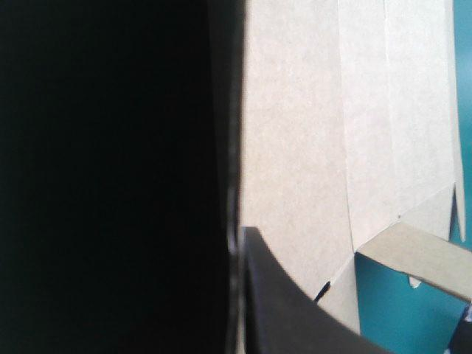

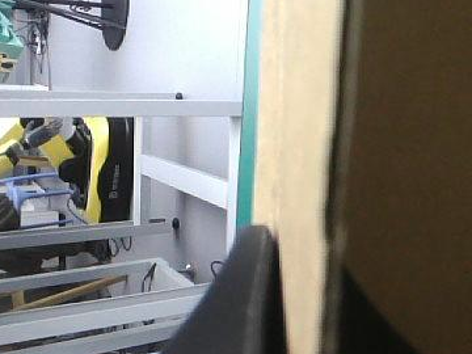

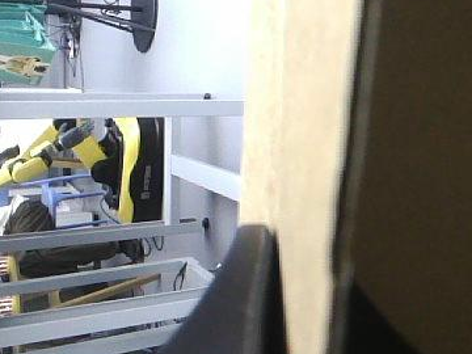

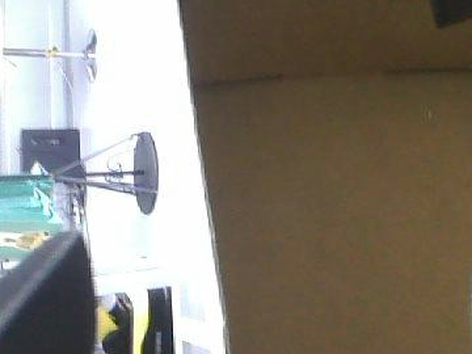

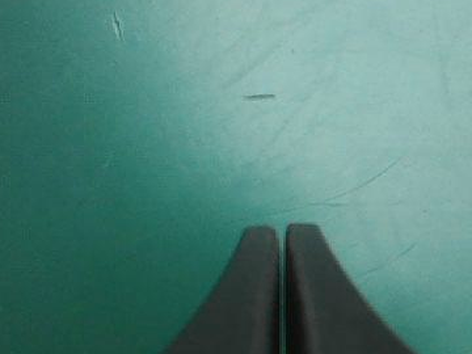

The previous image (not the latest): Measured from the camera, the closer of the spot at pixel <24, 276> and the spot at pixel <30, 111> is the spot at pixel <24, 276>.
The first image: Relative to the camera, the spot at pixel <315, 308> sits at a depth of 2.9 inches.
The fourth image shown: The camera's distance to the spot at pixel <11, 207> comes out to 146.8 inches.
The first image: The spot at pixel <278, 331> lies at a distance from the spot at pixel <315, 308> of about 0.5 inches.
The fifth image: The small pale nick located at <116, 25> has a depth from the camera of 8.1 inches.
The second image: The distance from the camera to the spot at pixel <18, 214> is 131.7 inches.
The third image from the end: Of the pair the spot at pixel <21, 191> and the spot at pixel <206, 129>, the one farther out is the spot at pixel <21, 191>.
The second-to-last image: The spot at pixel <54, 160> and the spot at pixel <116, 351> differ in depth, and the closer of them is the spot at pixel <116, 351>.
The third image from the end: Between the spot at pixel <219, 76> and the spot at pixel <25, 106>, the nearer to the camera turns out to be the spot at pixel <25, 106>.
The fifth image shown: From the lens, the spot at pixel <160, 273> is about 7.9 inches away.
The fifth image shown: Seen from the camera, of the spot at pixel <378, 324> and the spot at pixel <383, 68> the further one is the spot at pixel <383, 68>.
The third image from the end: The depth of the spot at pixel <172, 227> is 108.8 inches.
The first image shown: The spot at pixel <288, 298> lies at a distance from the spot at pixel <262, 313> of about 0.3 inches.
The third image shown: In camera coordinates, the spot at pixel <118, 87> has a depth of 149.5 inches.
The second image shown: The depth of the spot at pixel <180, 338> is 3.3 inches.
